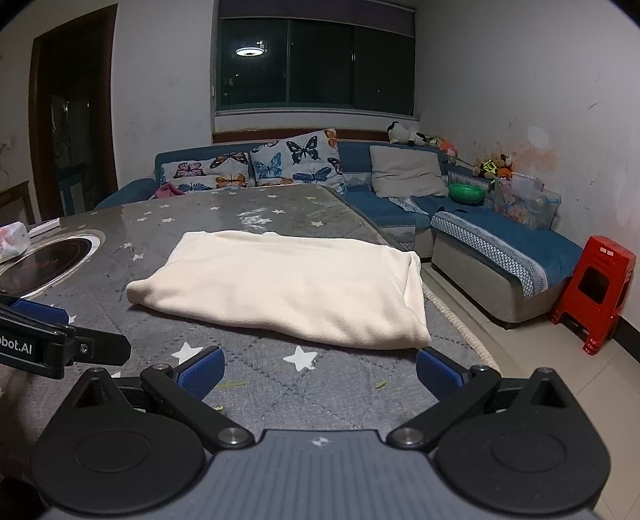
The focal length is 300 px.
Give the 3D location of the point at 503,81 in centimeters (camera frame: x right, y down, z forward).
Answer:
(135.5, -146.9, 152.2)

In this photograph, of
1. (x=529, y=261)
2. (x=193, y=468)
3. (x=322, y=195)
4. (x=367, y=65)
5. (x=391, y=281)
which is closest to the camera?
(x=193, y=468)

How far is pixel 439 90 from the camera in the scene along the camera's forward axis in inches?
88.76

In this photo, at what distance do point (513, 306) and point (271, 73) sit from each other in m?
2.686

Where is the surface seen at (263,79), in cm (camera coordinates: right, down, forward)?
(-53.2, -185.4, 227.8)

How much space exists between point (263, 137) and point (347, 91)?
3.471 feet

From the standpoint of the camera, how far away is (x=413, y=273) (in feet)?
0.958

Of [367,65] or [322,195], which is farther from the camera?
[367,65]

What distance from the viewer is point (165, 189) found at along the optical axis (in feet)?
5.089

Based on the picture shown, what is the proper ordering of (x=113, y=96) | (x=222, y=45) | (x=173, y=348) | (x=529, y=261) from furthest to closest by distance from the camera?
(x=222, y=45), (x=113, y=96), (x=529, y=261), (x=173, y=348)

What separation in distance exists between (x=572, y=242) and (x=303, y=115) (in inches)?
92.15

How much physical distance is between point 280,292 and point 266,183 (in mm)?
1754

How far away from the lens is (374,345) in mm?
215

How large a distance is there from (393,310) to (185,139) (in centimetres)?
215.2

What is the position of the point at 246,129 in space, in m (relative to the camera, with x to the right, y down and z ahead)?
(-0.626, -1.267, 2.234)

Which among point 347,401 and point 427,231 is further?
point 427,231

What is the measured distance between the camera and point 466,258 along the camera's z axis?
4.666 ft

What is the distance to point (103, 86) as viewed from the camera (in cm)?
136.5

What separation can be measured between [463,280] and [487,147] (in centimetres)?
126.3

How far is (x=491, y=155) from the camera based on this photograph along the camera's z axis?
1.887 m

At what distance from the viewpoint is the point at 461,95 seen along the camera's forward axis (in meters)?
2.008

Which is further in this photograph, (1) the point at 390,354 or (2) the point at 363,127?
(2) the point at 363,127

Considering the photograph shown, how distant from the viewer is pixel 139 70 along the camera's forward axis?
4.668 ft
